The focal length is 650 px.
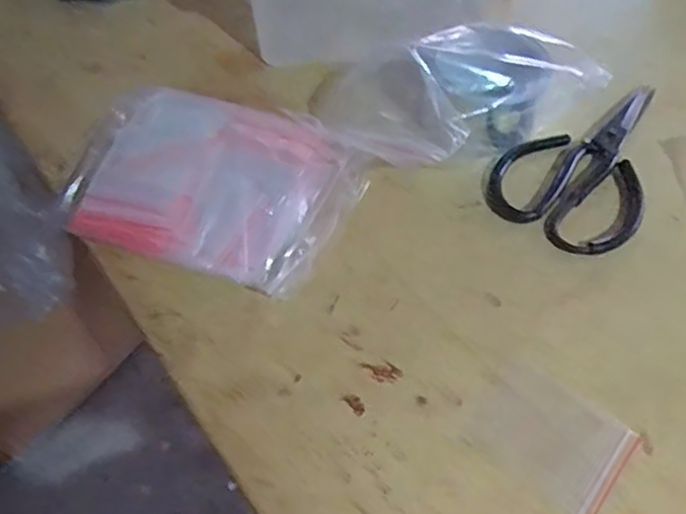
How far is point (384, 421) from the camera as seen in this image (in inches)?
14.45

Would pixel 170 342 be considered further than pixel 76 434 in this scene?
No

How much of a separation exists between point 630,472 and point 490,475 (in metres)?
0.076

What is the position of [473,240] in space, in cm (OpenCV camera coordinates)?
(8.8, -1.1, 43.6)

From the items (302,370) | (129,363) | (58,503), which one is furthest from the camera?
(129,363)

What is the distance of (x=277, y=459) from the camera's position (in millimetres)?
355

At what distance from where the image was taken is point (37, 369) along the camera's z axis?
960 millimetres

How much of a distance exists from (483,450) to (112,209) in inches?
11.04

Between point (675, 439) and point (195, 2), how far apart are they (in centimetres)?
50.0

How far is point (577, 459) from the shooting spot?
1.142ft

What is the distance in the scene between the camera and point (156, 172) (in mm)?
443

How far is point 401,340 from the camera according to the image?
39.7 cm

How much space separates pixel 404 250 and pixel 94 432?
0.877 m

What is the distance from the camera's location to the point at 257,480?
34.6 cm

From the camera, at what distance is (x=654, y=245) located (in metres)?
0.428

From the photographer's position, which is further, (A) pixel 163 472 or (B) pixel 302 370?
(A) pixel 163 472

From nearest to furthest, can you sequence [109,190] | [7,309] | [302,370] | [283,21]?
[302,370] → [109,190] → [283,21] → [7,309]

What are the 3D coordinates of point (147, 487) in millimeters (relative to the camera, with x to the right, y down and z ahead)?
(-324, 383, 1099)

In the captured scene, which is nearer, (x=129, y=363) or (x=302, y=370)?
(x=302, y=370)

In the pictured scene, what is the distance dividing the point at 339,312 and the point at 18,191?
56.2cm

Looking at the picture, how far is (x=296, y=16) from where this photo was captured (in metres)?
0.560

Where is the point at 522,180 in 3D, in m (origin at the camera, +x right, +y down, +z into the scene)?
(0.129, -0.055, 0.465)

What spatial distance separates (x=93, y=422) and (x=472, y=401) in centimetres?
92.0
